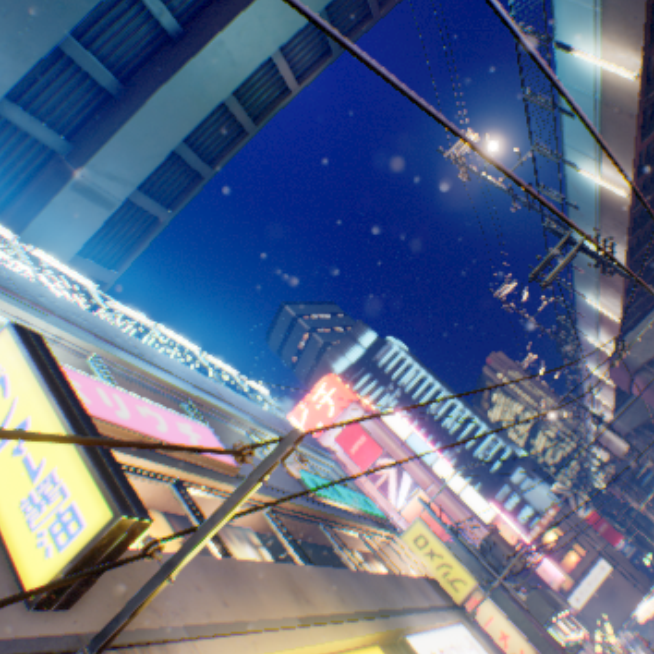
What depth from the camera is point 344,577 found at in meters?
11.0

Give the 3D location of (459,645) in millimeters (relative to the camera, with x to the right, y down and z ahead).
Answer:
(3092, 7163, 13906)

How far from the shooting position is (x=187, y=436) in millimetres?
10079

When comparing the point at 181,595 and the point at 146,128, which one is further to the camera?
the point at 146,128

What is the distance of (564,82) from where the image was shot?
15213mm

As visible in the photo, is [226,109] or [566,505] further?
[566,505]

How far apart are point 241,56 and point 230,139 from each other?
15.3 feet

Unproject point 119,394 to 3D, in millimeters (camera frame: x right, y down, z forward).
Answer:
(-2973, 930, 9240)

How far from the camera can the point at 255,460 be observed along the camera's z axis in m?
12.7

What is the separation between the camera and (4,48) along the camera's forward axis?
1749 centimetres

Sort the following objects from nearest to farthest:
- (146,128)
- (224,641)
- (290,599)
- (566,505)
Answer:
(224,641)
(290,599)
(146,128)
(566,505)

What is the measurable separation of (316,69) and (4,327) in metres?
23.4

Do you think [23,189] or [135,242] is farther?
[135,242]

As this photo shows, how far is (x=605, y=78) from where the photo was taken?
13.9 metres

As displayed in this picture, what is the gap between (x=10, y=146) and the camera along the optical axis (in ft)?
68.2

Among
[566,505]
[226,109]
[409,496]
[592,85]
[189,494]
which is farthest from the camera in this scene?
[566,505]

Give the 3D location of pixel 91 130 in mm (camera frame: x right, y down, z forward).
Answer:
(-8293, -7146, 21750)

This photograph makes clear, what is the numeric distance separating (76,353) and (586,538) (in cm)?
7040

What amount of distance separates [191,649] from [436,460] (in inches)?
1979

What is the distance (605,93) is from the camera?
1432 cm

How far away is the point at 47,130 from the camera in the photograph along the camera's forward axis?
20858 millimetres

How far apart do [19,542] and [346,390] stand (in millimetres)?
53798

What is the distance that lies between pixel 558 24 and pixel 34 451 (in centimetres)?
1446
